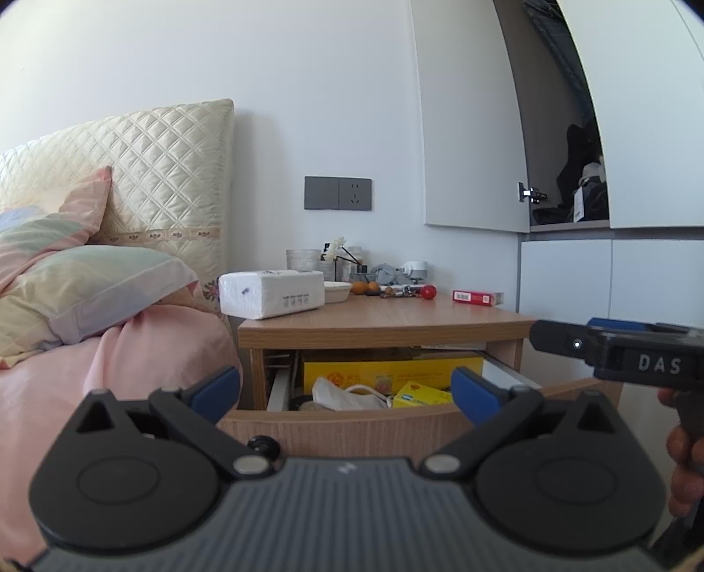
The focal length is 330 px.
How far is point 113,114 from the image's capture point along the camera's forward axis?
64.7cm

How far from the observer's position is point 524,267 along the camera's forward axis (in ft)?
2.843

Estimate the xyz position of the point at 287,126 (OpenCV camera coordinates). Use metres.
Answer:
(-0.159, -0.428, 0.752)

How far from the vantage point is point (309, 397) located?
0.381 metres

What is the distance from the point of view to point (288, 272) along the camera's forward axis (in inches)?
17.22

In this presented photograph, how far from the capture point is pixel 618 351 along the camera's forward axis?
11.1 cm

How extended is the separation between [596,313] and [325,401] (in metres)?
0.637

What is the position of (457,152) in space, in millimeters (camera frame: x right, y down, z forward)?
(297, -384, 803)

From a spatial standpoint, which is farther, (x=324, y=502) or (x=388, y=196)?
(x=388, y=196)

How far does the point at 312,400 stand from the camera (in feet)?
1.234

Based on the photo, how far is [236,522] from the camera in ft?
0.135

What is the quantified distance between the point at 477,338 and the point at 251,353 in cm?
28.1

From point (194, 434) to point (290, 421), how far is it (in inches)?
5.61

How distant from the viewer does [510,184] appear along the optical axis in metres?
0.833

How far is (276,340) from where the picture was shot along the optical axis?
1.167 feet

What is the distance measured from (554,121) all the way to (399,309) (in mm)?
937

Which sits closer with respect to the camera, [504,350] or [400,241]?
[504,350]

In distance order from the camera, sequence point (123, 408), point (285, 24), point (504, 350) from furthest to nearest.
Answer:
point (285, 24) → point (504, 350) → point (123, 408)

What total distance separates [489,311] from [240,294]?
0.365 metres

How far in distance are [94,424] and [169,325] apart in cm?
40.4

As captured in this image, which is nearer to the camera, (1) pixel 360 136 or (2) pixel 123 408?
(2) pixel 123 408

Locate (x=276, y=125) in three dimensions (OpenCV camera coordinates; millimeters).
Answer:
(-189, -430, 747)

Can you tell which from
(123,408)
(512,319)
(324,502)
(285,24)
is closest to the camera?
(324,502)
